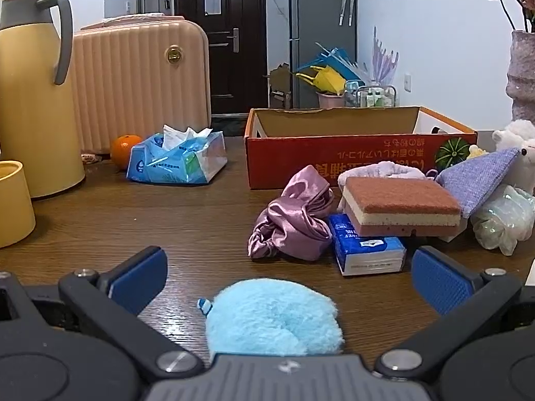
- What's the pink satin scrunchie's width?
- Approximately 6.6 cm.
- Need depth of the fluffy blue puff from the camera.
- Depth: 21.8 cm.
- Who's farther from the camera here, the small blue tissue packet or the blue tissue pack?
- That's the blue tissue pack.
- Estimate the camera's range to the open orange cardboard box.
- Depth: 49.9 cm.
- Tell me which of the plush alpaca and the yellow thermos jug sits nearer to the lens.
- The plush alpaca is closest.
